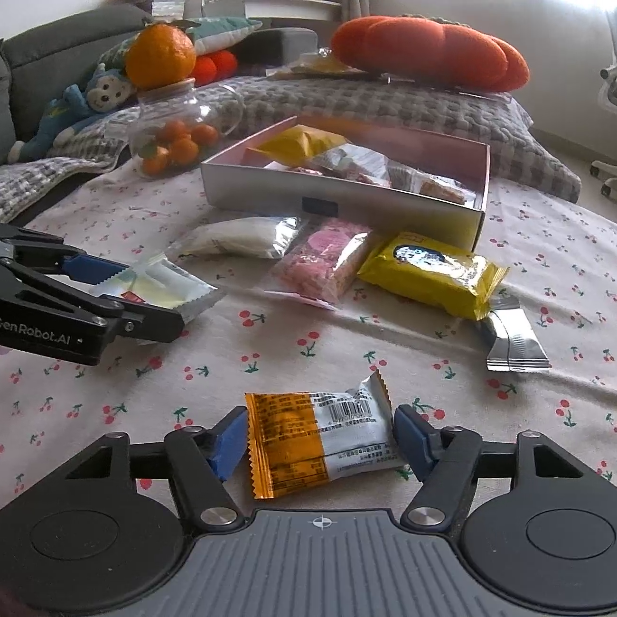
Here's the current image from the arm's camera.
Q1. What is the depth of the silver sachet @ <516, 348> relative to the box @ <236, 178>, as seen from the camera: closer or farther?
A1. Closer.

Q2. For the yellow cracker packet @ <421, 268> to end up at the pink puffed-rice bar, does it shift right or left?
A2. Left.

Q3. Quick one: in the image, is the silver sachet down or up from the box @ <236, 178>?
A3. Down.

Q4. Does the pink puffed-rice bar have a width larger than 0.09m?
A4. Nope.

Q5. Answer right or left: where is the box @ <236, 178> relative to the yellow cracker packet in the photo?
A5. Left.

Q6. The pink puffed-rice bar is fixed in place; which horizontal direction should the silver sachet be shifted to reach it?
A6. Left.

